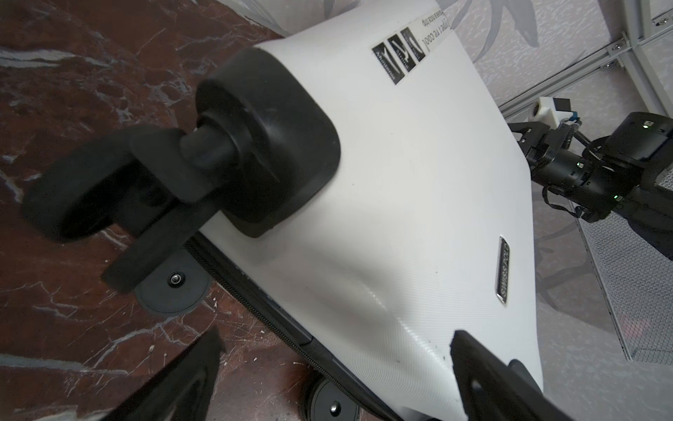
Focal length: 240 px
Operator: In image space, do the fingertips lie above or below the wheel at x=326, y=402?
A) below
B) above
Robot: B) above
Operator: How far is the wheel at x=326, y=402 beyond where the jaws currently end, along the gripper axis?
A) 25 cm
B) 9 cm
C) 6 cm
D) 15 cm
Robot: B) 9 cm
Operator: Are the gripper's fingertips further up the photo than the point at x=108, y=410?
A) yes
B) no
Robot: A) yes
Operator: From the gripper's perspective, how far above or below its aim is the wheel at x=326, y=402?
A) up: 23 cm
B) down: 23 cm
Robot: B) down: 23 cm
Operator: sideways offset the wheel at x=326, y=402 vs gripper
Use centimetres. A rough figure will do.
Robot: left: 1 cm
